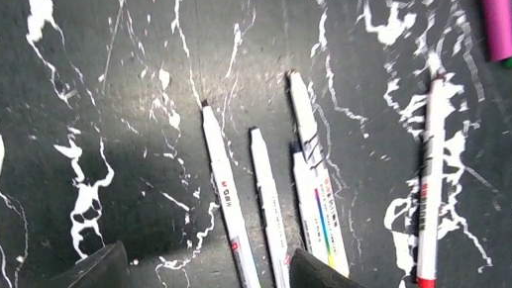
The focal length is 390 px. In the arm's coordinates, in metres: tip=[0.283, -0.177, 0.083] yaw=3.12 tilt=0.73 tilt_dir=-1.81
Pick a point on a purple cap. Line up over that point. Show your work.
Purple cap: pixel (497, 0)
Spot straight below the gripper: (183, 216)
Error right in the picture: about 0.179 m
Error up in the picture: about 0.123 m
Picture right, in the arm's axes = (cos(yaw), sin(yaw)) = (cos(3.12), sin(3.12)) = (-1.000, 0.022)
Picture up, in the arm's axes = (-sin(yaw), cos(yaw)) = (-0.022, -1.000)
Move = error right * picture right + error up * picture up = 0.179 * (-1.000, 0.022) + 0.123 * (-0.022, -1.000) = (-0.182, -0.119) m
Goal = tip + move = (0.283, -0.177) + (-0.182, -0.119) = (0.101, -0.296) m
Length of the move = sqrt((-0.182)^2 + (-0.119)^2) = 0.217 m
Lined up already (within 0.02 m)? 0.217 >= 0.02, so no
